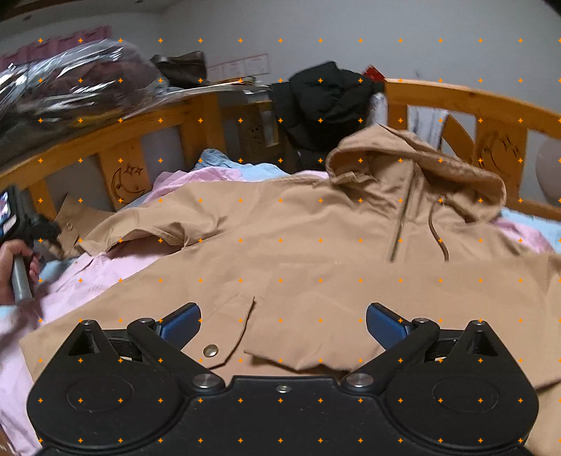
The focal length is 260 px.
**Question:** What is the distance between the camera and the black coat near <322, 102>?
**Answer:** Maybe 73 centimetres.

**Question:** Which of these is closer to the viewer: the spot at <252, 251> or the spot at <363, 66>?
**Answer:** The spot at <252, 251> is closer to the camera.

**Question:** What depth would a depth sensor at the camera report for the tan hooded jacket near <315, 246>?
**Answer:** 35 centimetres from the camera.

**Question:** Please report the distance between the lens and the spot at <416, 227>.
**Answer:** Its depth is about 34 centimetres.

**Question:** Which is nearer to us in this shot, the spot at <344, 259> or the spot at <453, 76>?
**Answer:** The spot at <344, 259> is the nearer one.

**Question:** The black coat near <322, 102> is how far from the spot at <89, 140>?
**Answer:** Close to 65 centimetres.

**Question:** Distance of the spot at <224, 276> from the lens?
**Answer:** Looks like 32 centimetres.

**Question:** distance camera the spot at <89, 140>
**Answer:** About 42 centimetres.

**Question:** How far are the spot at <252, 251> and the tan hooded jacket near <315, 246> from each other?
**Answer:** Estimated: 9 centimetres.

